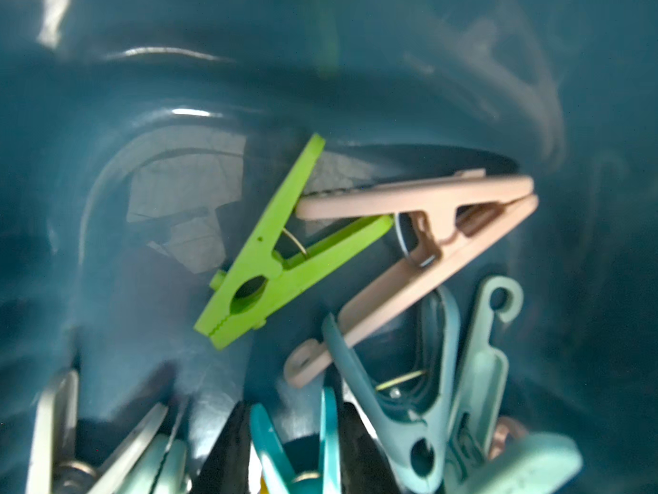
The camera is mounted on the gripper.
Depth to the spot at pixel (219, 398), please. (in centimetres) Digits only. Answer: 9.3
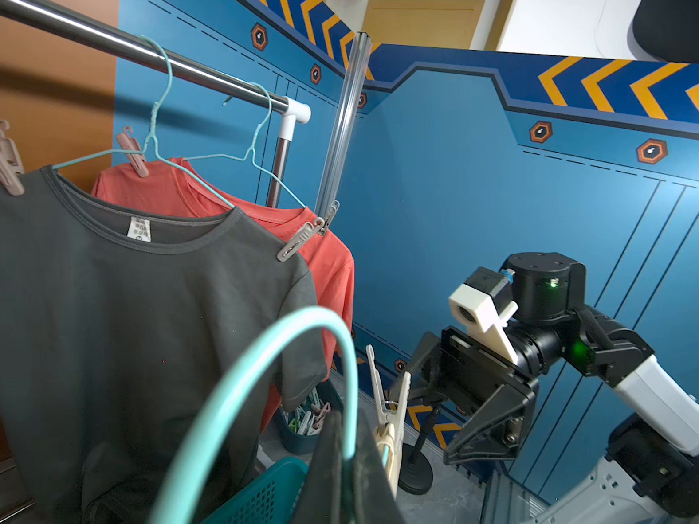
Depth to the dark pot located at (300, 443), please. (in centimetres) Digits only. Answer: 67.1
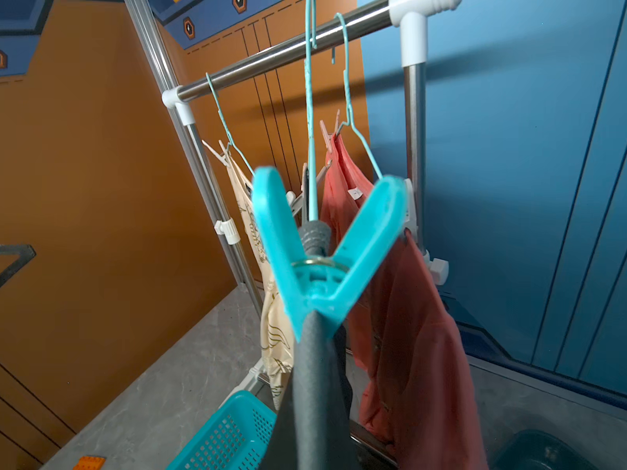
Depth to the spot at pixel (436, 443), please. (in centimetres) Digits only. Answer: 22.0
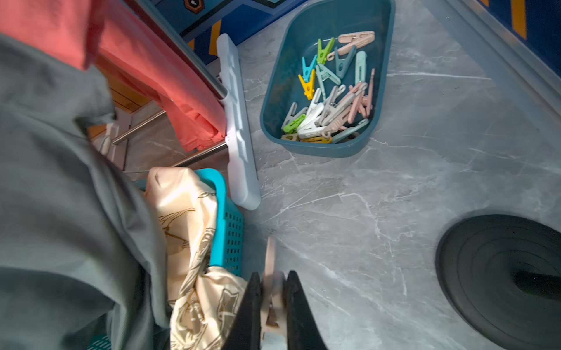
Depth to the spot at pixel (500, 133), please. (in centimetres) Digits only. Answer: 23.3
